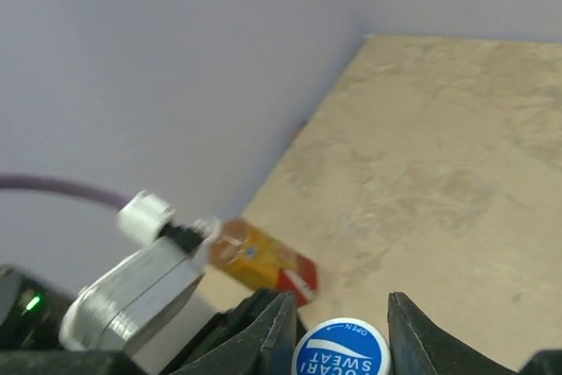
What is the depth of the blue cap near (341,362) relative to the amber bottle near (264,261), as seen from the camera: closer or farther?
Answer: closer
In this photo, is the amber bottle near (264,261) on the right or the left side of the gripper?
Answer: left
